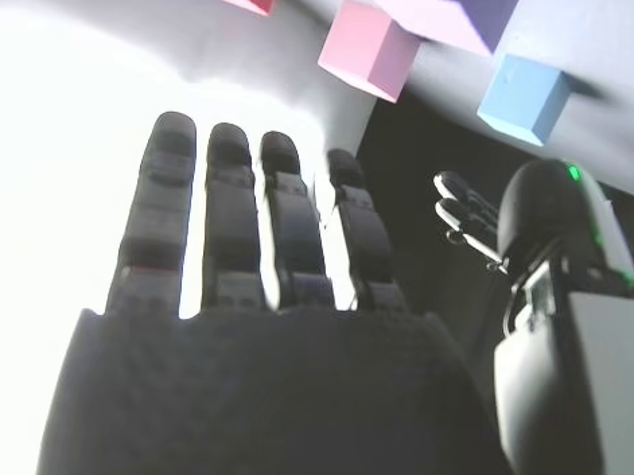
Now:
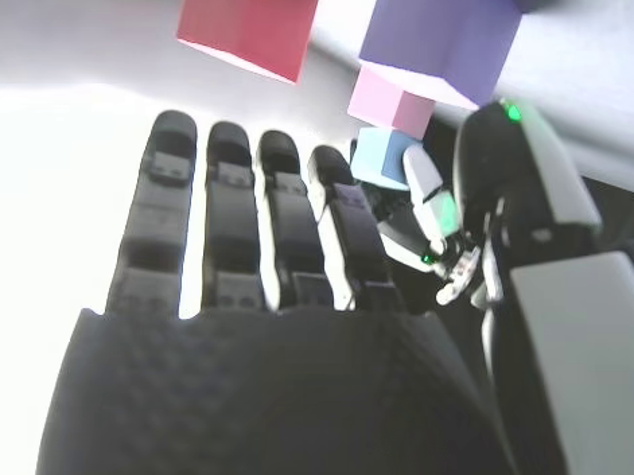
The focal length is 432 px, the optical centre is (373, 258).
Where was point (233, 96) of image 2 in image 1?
[190, 31]
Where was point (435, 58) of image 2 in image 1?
out of view
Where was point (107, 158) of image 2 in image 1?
[37, 87]
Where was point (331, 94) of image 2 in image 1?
[299, 45]
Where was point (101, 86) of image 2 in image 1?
[33, 0]
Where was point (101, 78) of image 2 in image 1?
out of view
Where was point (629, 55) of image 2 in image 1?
out of view
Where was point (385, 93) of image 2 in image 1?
[361, 44]
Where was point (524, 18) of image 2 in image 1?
out of view
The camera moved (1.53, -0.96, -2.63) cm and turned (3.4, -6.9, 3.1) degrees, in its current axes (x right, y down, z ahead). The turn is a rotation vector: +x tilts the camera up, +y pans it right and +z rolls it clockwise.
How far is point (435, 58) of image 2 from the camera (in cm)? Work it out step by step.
Same point in image 1: out of view, so can't triangulate
Depth by eye ≈ 18.1 cm
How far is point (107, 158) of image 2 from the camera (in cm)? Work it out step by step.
Same point in image 1: (37, 87)
Lens distortion: too large to triangulate
Depth by eye ≈ 39.7 cm
